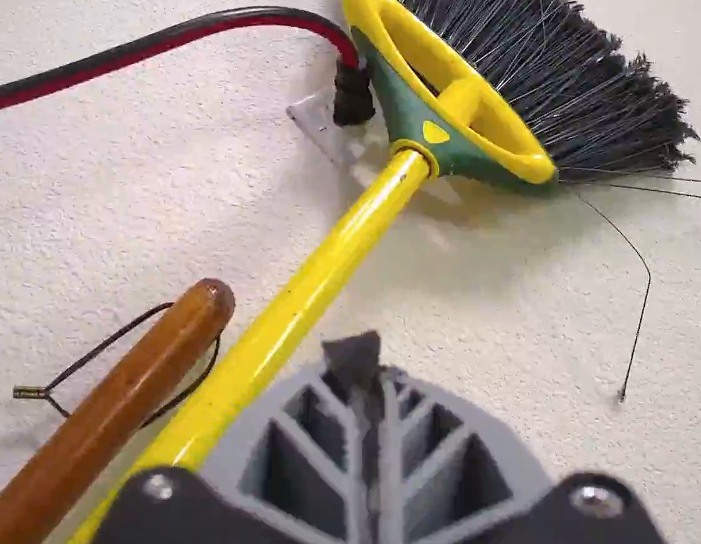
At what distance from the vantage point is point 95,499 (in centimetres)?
31.6

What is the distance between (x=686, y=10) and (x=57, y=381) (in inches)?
26.13

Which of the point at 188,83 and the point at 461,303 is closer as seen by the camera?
the point at 461,303

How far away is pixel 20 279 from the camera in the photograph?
358 mm

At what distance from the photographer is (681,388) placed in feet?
1.29

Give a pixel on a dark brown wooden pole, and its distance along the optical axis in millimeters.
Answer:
[98,445], 292 millimeters

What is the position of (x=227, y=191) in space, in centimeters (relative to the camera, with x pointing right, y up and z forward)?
(-8.2, 5.2, 40.6)

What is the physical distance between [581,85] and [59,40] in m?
0.40

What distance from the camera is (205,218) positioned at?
395 millimetres

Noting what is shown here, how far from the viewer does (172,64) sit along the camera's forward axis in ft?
1.46

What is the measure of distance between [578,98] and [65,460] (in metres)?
0.41

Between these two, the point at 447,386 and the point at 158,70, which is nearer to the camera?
the point at 447,386

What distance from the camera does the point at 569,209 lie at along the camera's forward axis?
1.457 feet

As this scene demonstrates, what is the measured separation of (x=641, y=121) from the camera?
17.91 inches

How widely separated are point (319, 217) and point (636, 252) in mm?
234

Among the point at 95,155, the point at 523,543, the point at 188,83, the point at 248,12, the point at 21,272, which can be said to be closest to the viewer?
the point at 523,543

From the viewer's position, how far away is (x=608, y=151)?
1.435 ft

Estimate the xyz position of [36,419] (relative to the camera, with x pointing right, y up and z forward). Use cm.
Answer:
(-16.8, -8.1, 32.7)
